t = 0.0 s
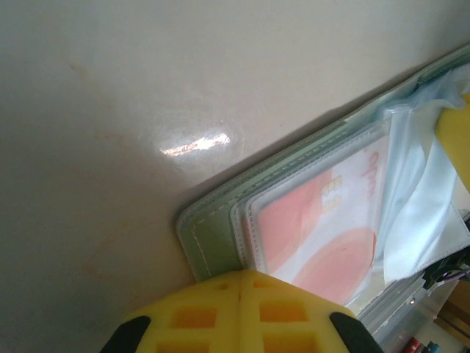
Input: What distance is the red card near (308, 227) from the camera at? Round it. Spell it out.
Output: nine centimetres
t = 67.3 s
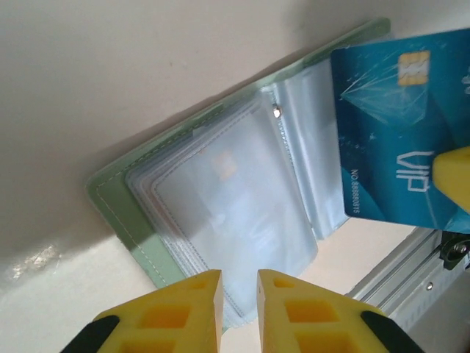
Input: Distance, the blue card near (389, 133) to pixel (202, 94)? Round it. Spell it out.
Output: eight centimetres
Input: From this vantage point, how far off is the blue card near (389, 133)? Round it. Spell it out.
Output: twelve centimetres
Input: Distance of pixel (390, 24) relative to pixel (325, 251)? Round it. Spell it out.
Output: fourteen centimetres
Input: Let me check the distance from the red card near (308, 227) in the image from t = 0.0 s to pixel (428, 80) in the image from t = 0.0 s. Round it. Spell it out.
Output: eight centimetres
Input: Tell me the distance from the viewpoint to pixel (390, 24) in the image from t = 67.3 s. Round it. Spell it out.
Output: fifteen centimetres
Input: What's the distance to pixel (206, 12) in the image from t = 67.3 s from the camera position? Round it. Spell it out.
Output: ten centimetres
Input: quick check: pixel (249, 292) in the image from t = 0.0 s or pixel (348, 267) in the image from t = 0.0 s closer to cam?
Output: pixel (249, 292) in the image from t = 0.0 s
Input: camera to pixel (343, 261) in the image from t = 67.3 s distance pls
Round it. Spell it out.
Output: twenty centimetres
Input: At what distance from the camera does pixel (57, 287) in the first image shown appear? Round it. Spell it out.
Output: six centimetres
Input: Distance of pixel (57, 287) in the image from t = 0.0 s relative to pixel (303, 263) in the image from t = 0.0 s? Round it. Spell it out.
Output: seven centimetres
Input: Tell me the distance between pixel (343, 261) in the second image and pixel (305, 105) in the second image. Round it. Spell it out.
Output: twelve centimetres
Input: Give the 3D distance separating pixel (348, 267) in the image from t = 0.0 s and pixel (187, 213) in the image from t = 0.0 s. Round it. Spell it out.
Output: nine centimetres
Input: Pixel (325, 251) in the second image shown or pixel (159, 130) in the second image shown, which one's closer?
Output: pixel (159, 130) in the second image shown
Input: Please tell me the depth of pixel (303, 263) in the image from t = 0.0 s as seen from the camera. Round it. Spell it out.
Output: ten centimetres
